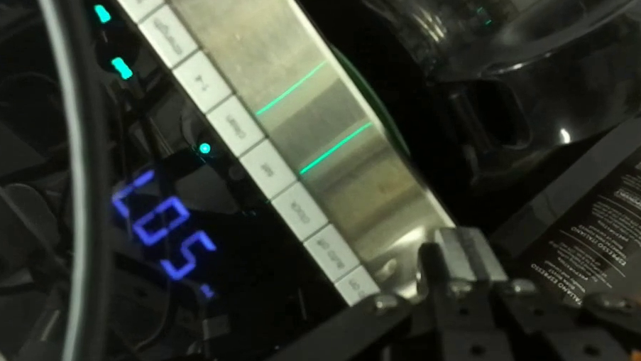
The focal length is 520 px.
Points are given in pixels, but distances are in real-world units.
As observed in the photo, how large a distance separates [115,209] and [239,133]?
42 mm

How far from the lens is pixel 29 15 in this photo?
0.162m

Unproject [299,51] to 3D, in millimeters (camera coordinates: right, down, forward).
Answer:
(-7, -41, 171)

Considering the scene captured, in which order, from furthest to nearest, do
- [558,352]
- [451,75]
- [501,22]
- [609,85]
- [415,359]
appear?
1. [501,22]
2. [451,75]
3. [609,85]
4. [415,359]
5. [558,352]

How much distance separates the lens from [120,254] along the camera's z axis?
0.156m

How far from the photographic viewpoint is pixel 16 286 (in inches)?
5.92

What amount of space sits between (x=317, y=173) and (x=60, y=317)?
8.4 centimetres

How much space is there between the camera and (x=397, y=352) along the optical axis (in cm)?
11.6

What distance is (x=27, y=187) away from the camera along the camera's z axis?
15.4cm

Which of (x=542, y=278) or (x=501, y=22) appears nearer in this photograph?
(x=501, y=22)

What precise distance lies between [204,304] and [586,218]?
268mm

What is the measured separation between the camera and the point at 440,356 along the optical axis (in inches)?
3.85

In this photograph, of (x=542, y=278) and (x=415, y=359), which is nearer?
(x=415, y=359)

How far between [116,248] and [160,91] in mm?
48

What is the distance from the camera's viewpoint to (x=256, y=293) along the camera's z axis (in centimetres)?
16.1

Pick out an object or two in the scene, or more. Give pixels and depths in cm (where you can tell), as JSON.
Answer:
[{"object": "dark carafe", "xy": [549, 87], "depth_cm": 14.5}, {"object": "loose cable", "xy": [84, 201]}]

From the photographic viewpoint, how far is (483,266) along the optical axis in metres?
0.141

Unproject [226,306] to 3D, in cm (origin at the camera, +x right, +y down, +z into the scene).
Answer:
(-2.8, 3.8, 16.0)
